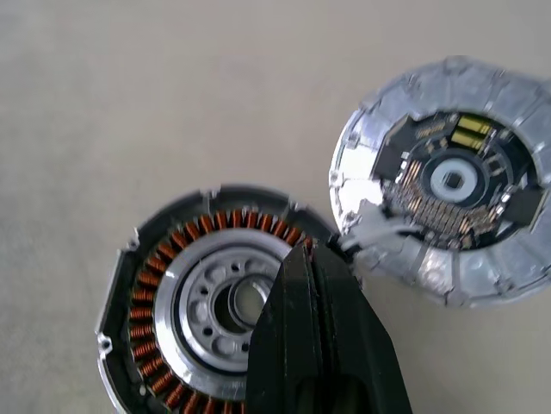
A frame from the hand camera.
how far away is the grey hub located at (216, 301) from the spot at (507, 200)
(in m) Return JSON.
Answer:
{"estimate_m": 0.104}
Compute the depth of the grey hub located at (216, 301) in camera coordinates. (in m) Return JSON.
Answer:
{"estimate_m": 0.118}
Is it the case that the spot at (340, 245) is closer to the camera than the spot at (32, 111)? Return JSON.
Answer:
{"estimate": true}
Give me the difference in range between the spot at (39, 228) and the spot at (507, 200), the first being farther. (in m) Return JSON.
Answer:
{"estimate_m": 0.025}
